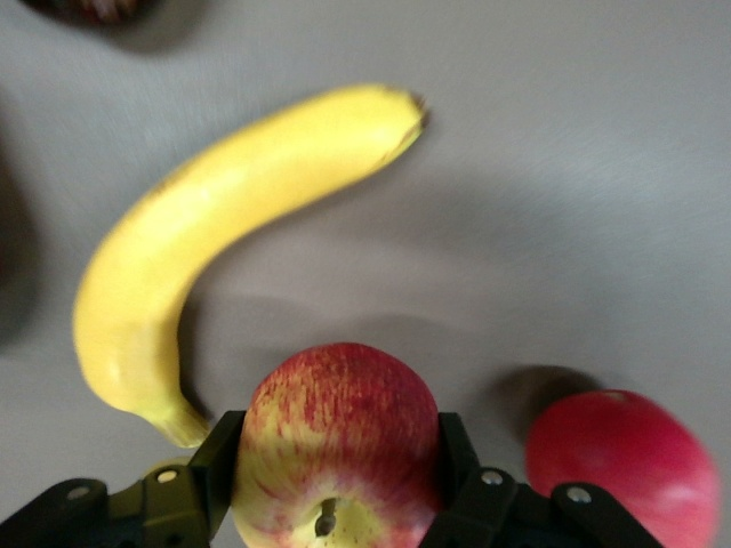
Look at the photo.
**How far does the banana at x=218, y=228 lie from the point of view of this shot? A rough figure will do.**
Depth: 17 cm.

**What's the z-distance of the apple at x=339, y=438 from the camera? A rough figure will do.**
13 cm.

**Compared with pixel x=576, y=42, is pixel x=491, y=449 farther from the camera? Yes or no?**
yes

**What's the distance to pixel x=154, y=473 from the camera position? A rough figure will do.**
Approximately 11 cm.

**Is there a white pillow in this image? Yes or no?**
no

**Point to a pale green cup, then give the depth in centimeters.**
I don't see a pale green cup.

**Find a pinkish-red fruit. Give the pixel, then the depth in centimeters.**
x=623, y=462, 17 cm

